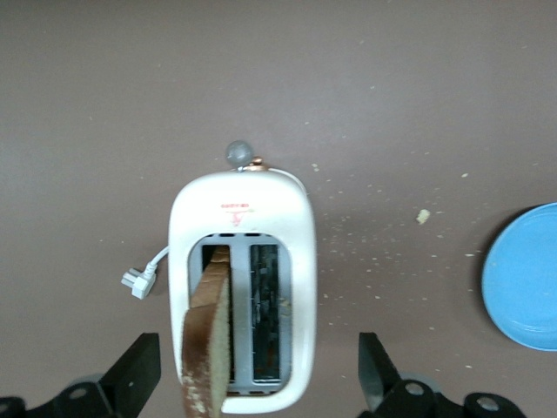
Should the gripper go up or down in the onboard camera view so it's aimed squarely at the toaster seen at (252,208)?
Up.
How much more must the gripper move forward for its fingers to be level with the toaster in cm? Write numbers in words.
Twelve centimetres.
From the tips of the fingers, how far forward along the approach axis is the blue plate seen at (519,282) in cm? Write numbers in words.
Twenty-eight centimetres.
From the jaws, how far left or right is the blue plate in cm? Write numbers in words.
Right thirty-three centimetres.
